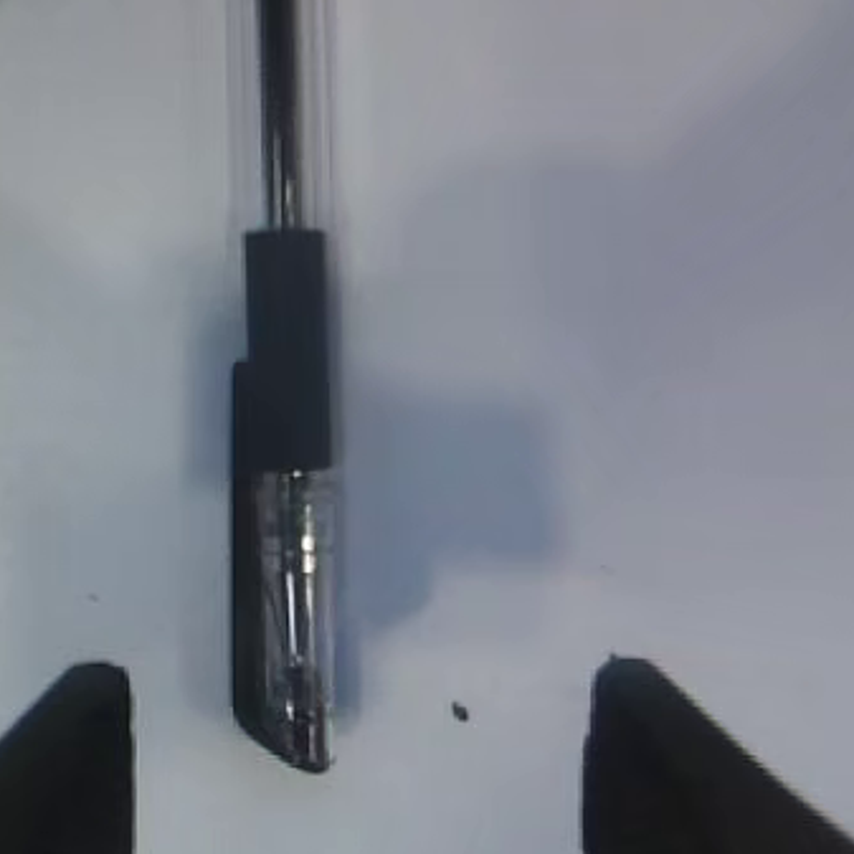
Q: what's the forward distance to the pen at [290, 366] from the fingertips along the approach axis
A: 44 mm
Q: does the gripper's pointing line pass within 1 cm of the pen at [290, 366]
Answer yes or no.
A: No
